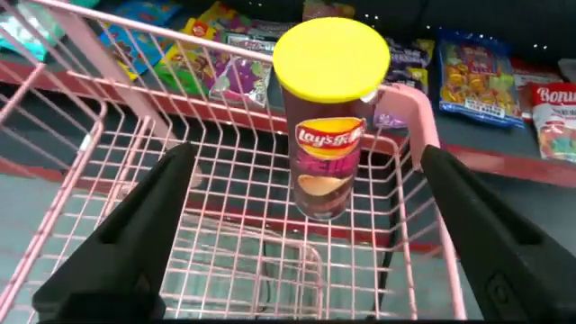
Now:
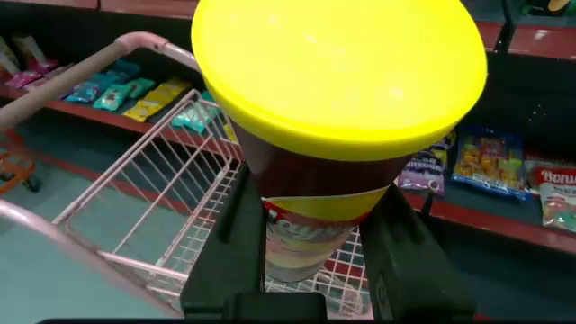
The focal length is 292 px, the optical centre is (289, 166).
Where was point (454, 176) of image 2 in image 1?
[444, 105]
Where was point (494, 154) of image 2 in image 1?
[484, 69]
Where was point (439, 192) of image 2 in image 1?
hidden
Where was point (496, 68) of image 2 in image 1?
out of view
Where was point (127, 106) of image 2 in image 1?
out of view
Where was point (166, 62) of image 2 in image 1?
out of view
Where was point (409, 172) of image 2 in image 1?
hidden
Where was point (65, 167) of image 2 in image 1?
out of view
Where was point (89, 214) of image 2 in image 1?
out of view
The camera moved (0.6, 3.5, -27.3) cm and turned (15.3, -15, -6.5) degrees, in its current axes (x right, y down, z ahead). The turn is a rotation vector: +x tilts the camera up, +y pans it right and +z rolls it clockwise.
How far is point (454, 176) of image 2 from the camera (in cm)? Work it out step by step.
Same point in image 1: (444, 105)
Lens distortion: small
With the camera's turn undone = (444, 105) rotated by (-15.3, 15, 6.5) degrees = (561, 206)
Disparity in x = 561 − 454 = 107 px
Pixels from centre = 561 − 289 = 272 px
Depth = (focal length × move right − pixels from centre × move ahead) ÷ disparity = (292 × 0.6 − 272 × (-27.3)) ÷ 107 = (175.2 − (-7425.6)) ÷ 107 = 7600.8 ÷ 107 = 71.0 cm
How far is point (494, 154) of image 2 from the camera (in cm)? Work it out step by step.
Same point in image 1: (484, 69)
Lens distortion: small
With the camera's turn undone = (484, 69) rotated by (-15.3, 15, 6.5) degrees = (615, 169)
Disparity in x = 615 − 494 = 121 px
Pixels from centre = 615 − 289 = 326 px
Depth = (focal length × move right − pixels from centre × move ahead) ÷ disparity = (292 × 0.6 − 326 × (-27.3)) ÷ 121 = (175.2 − (-8899.8)) ÷ 121 = 9075 ÷ 121 = 75.0 cm
